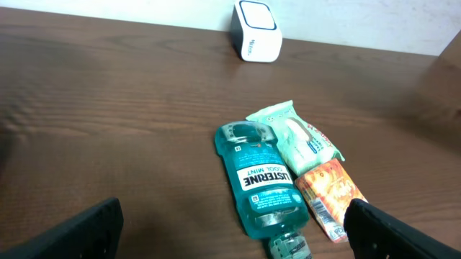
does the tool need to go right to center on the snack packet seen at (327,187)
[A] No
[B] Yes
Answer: B
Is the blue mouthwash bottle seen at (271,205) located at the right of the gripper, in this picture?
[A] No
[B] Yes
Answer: B
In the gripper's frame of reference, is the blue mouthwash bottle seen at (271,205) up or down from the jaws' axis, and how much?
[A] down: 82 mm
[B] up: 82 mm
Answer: A
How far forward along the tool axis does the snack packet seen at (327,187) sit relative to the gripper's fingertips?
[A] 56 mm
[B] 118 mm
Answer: B
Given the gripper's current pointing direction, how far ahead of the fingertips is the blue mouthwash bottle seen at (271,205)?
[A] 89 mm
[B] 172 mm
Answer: A
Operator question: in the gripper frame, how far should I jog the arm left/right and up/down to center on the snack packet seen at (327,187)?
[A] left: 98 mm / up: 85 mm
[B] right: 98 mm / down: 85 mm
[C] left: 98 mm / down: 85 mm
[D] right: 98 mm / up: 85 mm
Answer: B
